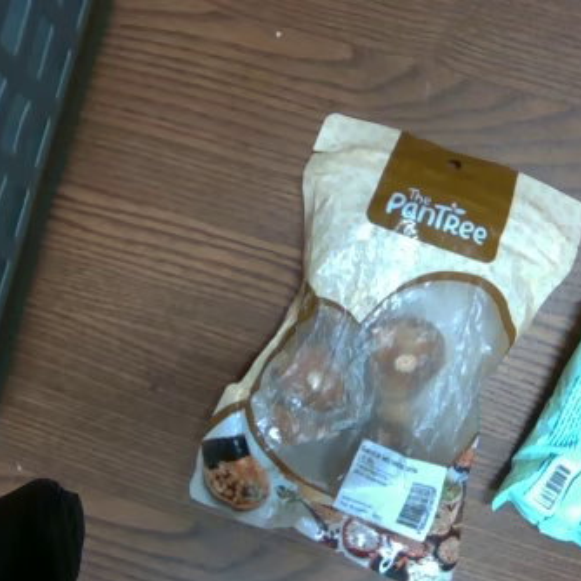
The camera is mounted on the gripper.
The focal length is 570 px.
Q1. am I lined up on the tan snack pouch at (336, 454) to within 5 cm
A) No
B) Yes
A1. A

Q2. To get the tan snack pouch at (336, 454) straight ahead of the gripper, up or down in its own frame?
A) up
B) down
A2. B

